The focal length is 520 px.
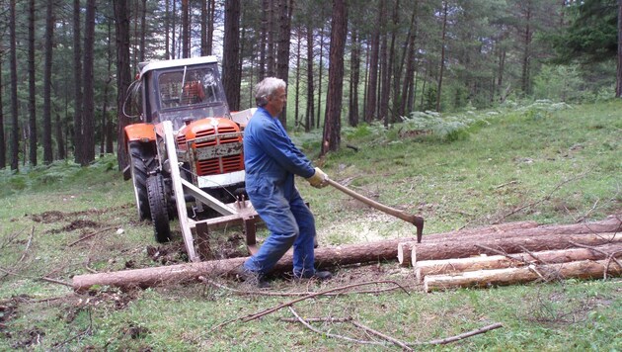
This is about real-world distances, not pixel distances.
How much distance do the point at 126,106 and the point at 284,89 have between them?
726 centimetres

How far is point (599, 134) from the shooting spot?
11625mm

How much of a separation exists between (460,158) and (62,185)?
1185cm

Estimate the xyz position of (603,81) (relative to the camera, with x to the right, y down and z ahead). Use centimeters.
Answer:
(1776, -572, 3178)

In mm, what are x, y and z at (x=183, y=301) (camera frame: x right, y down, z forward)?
(-1166, 1139, 4777)

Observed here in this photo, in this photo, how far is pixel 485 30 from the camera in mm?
30984

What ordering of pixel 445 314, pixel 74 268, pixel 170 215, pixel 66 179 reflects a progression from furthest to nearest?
1. pixel 66 179
2. pixel 170 215
3. pixel 74 268
4. pixel 445 314

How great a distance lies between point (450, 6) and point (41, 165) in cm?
2057

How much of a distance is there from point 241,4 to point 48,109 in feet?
32.1

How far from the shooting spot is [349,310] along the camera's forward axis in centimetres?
427

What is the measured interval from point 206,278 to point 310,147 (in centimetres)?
1098

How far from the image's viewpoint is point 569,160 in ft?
32.0

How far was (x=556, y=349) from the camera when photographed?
3314mm

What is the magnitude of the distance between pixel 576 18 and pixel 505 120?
8.71 meters

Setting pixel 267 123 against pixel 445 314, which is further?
pixel 267 123

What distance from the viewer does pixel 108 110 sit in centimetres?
3334

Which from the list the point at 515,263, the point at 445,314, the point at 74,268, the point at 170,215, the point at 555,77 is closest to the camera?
the point at 445,314

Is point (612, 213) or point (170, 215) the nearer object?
point (612, 213)

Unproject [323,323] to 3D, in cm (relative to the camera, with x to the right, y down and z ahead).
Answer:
(10, 115, 407)

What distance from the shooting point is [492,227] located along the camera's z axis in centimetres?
629

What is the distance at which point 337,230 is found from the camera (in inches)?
296

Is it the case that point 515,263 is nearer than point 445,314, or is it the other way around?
point 445,314

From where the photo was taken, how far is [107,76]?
30.0 m
